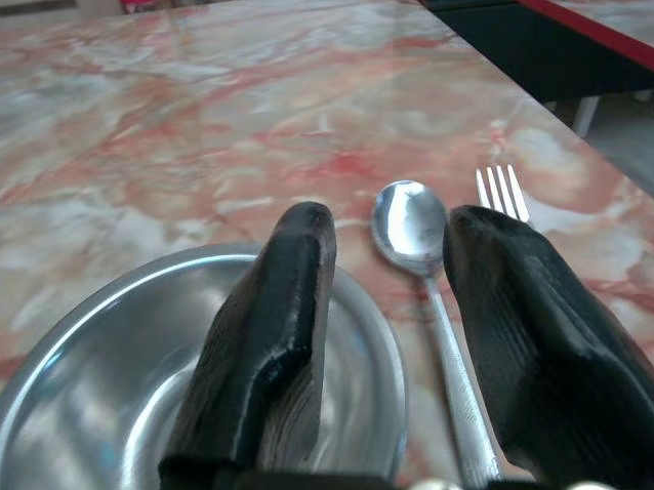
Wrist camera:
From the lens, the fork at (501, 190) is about twenty-four centimetres away.
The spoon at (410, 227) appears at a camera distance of twenty centimetres.
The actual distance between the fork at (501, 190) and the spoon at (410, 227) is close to eight centimetres.
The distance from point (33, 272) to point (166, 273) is thirteen centimetres.
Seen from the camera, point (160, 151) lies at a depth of thirty-three centimetres.
